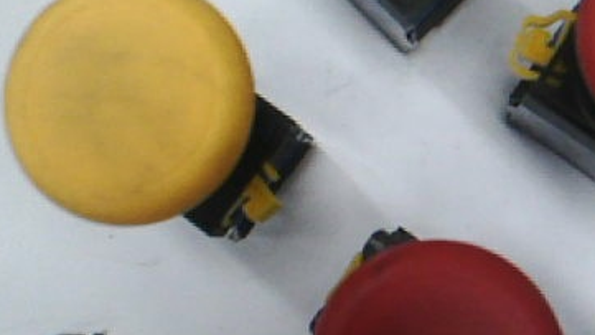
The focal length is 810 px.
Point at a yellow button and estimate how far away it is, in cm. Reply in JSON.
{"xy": [129, 78], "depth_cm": 12.1}
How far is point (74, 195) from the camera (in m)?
0.12
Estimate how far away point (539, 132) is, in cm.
18.3
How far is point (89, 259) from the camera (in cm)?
19.5
